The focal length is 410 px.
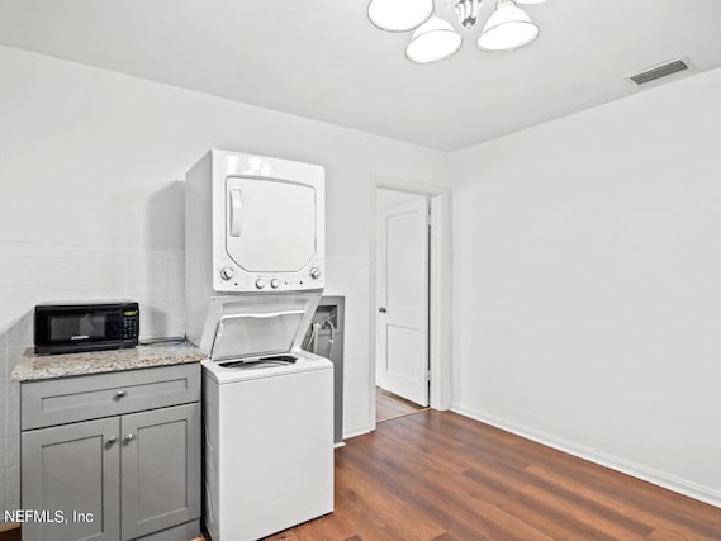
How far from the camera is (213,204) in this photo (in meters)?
2.01

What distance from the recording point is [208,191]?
6.83 feet

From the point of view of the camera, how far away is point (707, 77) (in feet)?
8.08

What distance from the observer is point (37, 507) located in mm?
1718

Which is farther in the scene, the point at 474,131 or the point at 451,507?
the point at 474,131

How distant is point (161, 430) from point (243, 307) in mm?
707

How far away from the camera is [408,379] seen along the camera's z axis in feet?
14.2

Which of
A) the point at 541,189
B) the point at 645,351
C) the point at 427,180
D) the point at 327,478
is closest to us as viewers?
the point at 327,478

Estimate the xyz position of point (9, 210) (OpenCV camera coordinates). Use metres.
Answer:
(-1.85, -0.31, 2.17)

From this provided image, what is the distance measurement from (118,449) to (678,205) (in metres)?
3.40

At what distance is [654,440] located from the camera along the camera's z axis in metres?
2.66

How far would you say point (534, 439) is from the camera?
10.9ft

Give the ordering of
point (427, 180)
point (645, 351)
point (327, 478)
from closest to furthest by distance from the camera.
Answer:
point (327, 478) → point (645, 351) → point (427, 180)

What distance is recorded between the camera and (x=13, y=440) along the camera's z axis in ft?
7.10

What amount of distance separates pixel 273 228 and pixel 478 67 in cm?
150

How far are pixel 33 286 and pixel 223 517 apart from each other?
1.57 m

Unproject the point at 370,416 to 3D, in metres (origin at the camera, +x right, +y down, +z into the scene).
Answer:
(0.09, 1.24, 3.50)

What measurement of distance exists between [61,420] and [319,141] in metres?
2.43

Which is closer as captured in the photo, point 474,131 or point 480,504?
point 480,504

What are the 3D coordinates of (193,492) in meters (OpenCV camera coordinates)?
(-0.85, 1.12, 2.09)

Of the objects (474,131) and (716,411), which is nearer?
(716,411)

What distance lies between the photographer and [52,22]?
1963mm

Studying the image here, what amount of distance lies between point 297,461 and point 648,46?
2.87 m
